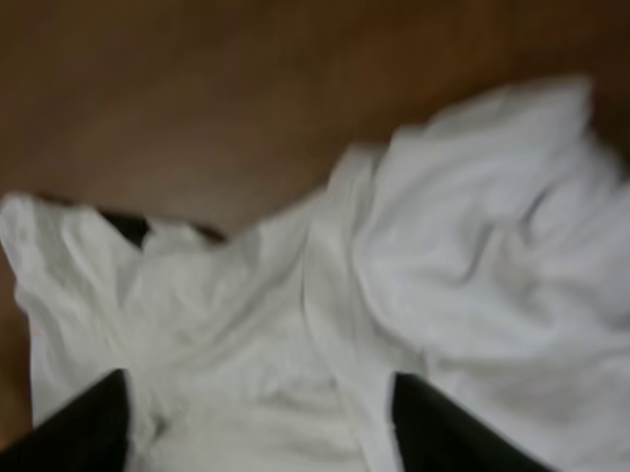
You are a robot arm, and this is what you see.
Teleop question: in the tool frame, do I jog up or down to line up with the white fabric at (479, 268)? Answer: Down
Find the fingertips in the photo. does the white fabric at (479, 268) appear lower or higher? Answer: Higher
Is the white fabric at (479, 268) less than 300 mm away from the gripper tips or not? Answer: Yes
